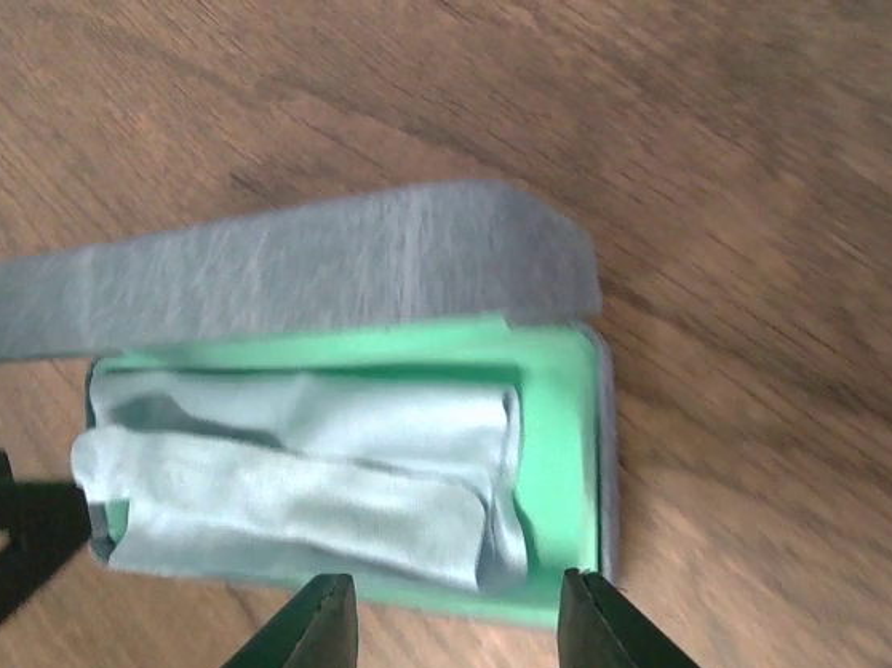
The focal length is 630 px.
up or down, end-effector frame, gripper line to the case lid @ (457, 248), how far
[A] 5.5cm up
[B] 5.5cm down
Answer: A
